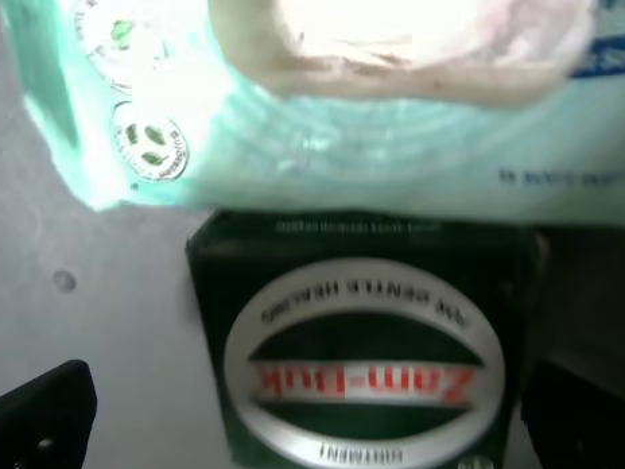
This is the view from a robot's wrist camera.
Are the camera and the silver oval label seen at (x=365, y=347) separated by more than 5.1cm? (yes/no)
yes

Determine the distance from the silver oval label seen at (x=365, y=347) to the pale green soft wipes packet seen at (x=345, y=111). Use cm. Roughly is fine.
5

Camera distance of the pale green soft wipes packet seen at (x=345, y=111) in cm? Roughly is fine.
6

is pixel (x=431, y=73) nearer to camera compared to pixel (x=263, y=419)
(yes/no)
yes

